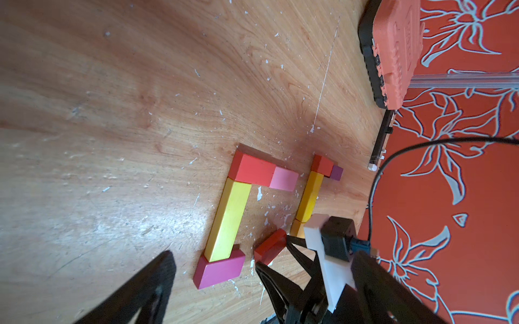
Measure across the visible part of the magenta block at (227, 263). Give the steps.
True size: about 6.3 cm
Opposite edges: (194, 275), (245, 258)
Size in pixels = sqrt((245 - 194)^2 + (275 - 258)^2) = 54 px
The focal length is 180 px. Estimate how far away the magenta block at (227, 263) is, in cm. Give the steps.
Depth = focal length * true size / size in pixels = 180 * 6.3 / 54 = 21.0 cm
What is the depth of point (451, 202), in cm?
61.3
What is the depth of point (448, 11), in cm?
45.3
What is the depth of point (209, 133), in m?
0.180
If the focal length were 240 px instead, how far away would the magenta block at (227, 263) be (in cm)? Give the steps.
Depth = focal length * true size / size in pixels = 240 * 6.3 / 54 = 28.0 cm
